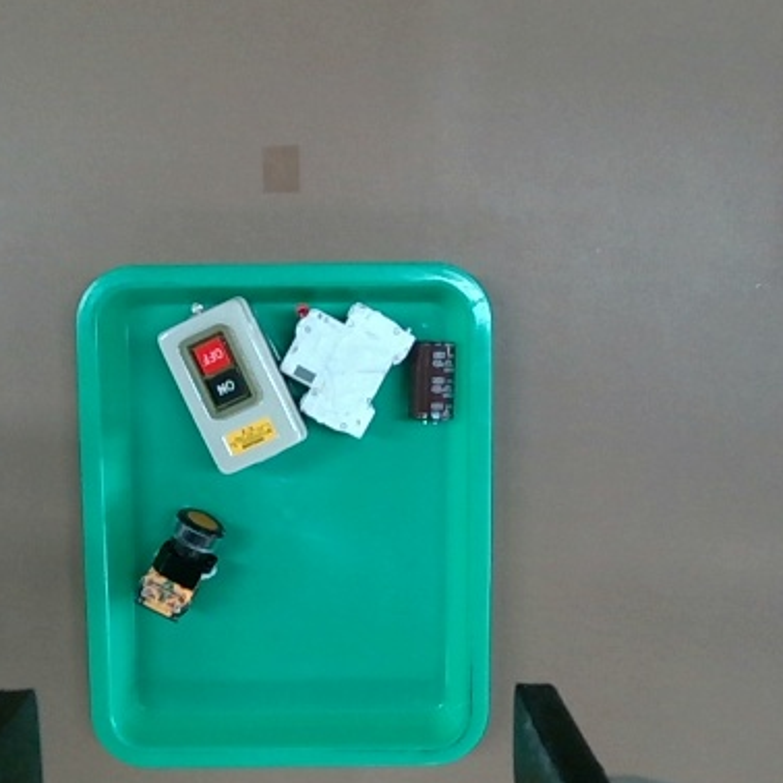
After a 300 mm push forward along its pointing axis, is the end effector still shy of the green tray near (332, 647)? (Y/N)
Y
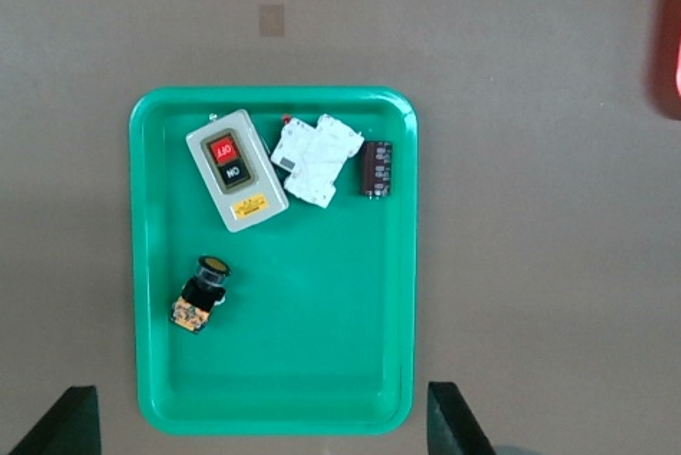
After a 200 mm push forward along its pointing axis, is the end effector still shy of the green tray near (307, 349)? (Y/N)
Y
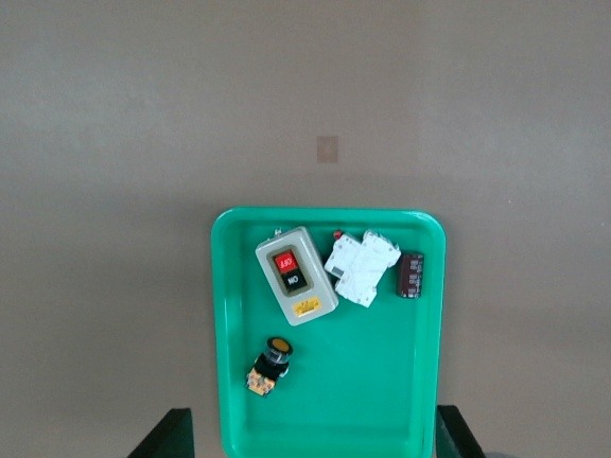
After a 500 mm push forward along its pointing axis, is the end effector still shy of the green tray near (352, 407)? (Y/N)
N
